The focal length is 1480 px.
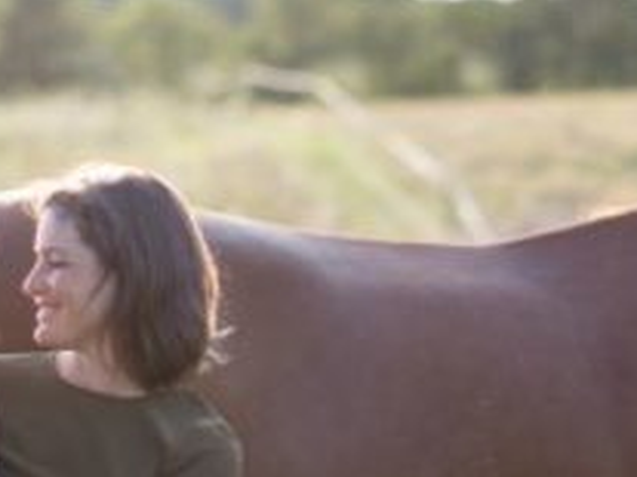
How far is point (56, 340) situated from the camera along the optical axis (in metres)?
2.75

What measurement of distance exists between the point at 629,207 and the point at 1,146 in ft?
54.1

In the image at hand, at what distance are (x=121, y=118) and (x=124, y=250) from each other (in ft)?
74.1

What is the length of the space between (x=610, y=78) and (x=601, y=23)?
5822 mm

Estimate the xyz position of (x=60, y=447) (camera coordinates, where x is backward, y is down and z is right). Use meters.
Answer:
(-2.80, 0.39, -0.48)

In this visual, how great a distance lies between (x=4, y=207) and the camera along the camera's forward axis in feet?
12.7

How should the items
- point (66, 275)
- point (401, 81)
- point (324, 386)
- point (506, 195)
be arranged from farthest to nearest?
point (401, 81), point (506, 195), point (324, 386), point (66, 275)

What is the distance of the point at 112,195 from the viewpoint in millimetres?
2740

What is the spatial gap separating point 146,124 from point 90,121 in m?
1.19

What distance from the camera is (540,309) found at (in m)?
4.15

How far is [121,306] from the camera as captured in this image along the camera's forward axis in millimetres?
2712

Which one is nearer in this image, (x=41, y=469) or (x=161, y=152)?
(x=41, y=469)

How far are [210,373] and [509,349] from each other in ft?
2.78

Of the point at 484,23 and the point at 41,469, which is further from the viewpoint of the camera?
the point at 484,23

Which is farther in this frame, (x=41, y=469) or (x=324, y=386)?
(x=324, y=386)

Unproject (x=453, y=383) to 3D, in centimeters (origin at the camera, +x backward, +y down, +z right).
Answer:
(-392, 38, 36)

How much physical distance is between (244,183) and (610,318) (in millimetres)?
12036

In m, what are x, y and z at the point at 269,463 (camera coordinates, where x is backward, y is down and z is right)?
(-3.67, 0.55, -0.12)

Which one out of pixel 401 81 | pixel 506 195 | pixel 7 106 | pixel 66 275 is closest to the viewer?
pixel 66 275

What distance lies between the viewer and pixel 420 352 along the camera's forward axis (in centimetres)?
393

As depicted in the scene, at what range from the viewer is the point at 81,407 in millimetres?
2806

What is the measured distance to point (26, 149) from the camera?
64.7 ft

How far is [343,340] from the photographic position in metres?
3.87
